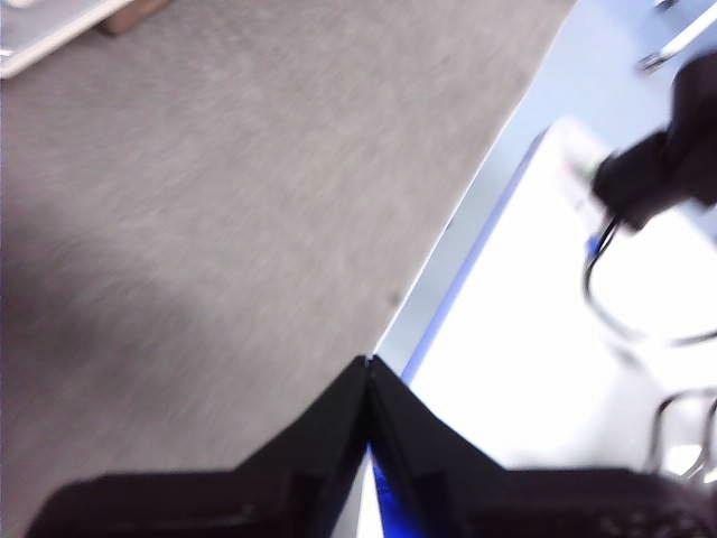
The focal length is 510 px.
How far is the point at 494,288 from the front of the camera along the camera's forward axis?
35.9 cm

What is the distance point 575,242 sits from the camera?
15.98 inches

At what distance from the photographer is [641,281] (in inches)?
16.61

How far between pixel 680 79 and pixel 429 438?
0.391 m

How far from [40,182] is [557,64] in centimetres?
43.5

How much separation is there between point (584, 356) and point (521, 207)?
12.1 centimetres

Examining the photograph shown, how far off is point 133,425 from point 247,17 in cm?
26.6

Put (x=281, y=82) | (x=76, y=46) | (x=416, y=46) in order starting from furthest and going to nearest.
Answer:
(x=416, y=46), (x=281, y=82), (x=76, y=46)

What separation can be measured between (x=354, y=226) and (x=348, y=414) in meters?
0.235

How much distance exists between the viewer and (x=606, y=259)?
0.412 m

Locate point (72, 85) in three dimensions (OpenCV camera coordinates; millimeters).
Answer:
(-162, -101, 280)

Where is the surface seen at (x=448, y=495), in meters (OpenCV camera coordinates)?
(0.009, 0.024, 0.054)

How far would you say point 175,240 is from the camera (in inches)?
10.83

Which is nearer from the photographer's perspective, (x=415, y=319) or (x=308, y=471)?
(x=308, y=471)

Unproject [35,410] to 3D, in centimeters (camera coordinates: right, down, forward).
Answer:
(-14.6, 6.2, 22.4)

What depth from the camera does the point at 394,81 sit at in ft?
1.258

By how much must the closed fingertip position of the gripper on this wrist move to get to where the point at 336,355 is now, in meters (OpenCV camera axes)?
(-0.018, 0.020, 0.169)

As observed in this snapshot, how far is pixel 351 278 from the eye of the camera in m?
0.313

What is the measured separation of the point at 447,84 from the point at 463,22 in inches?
2.91

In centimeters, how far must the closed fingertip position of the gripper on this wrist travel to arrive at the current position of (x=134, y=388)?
16.7

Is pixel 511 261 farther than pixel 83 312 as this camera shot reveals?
Yes

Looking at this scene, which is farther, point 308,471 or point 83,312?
point 83,312

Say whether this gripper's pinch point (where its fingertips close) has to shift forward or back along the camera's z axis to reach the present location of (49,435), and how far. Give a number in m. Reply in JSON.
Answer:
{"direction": "forward", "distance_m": 0.101}

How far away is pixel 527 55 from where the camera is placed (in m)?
0.462

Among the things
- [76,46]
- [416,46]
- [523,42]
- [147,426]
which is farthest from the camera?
[523,42]

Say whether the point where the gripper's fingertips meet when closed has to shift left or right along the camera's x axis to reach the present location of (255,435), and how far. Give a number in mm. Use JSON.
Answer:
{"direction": "left", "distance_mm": 57}

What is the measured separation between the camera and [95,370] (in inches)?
9.43
